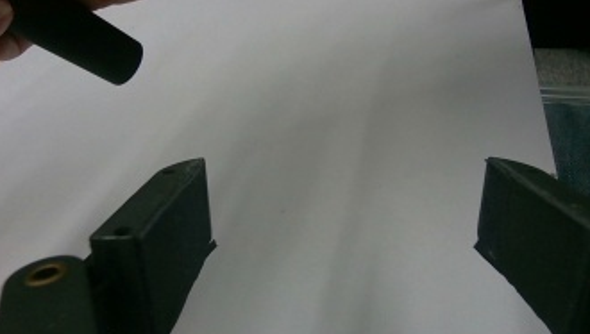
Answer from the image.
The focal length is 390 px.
Query: Please report the distance between the lens and pixel 347,168. [centimeters]
Result: Roughly 23.5cm.
Query: How much further from the camera does pixel 38,172 appear to be than pixel 199,318 in centimeters?
Result: Roughly 9.3cm.
Query: Find the distance between pixel 199,318 and pixel 306,209. [centimeters]
Result: Roughly 7.7cm.
Query: Which is the more faraway one, pixel 201,318 or pixel 67,229?
Result: Pixel 67,229.
